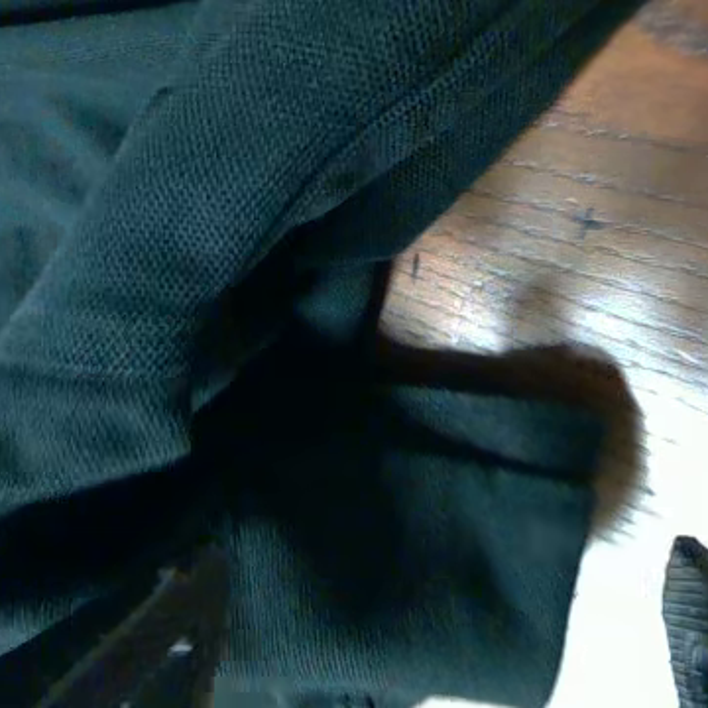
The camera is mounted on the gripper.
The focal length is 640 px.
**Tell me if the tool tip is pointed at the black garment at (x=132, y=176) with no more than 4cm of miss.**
No.

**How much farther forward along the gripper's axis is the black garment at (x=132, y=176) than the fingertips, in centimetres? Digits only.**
1.6

